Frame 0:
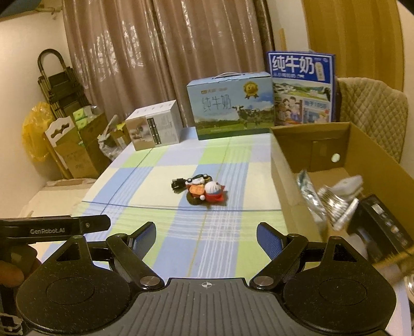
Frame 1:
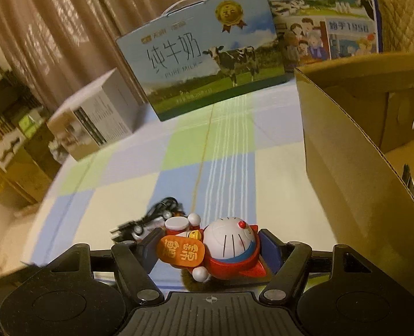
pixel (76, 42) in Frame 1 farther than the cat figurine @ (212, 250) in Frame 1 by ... 0.952 m.
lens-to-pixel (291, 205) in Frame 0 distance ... 0.275 m.
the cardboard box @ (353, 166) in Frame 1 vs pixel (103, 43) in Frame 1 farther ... Pixel (103, 43) in Frame 1.
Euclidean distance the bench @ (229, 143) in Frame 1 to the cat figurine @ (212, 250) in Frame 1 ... 0.217 m.
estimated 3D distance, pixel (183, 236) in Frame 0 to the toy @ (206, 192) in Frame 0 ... 0.100 m.
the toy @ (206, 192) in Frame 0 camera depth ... 0.400 m.
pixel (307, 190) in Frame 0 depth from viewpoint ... 0.300 m.
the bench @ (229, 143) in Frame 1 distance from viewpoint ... 0.313 m.
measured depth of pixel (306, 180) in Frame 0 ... 0.311 m.
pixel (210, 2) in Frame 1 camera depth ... 0.276 m.
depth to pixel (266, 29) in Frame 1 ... 0.310 m.
